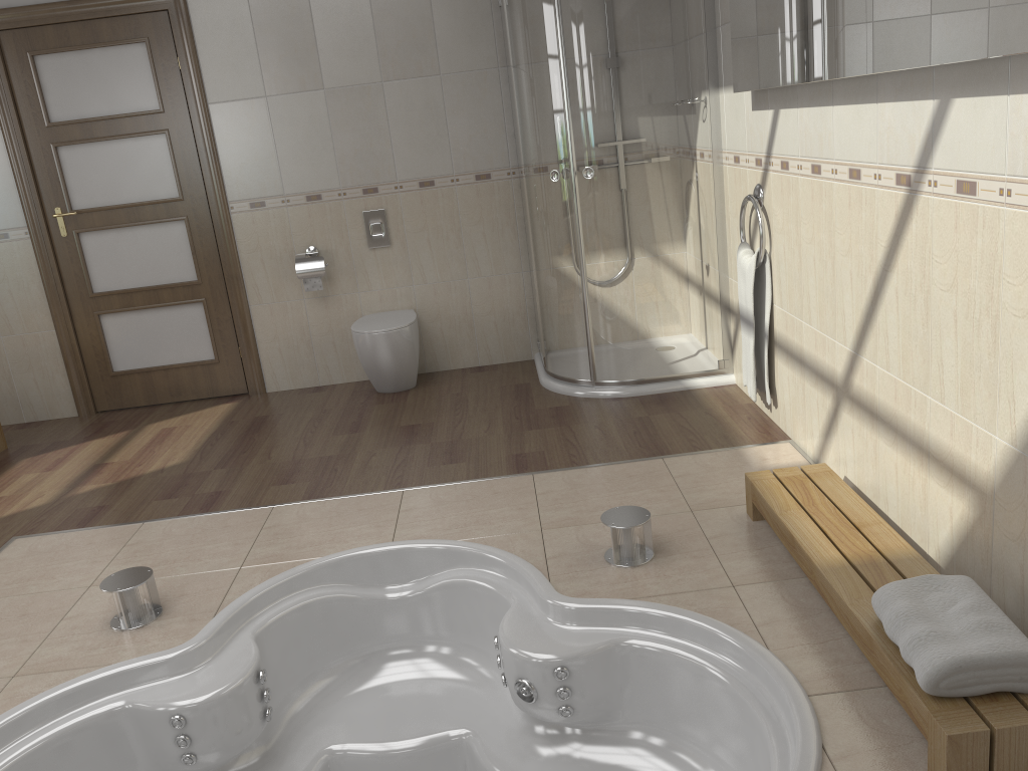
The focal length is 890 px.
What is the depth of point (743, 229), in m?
3.463
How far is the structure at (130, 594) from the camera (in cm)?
267.2
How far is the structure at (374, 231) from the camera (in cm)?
480.6
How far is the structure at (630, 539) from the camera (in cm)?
267.8
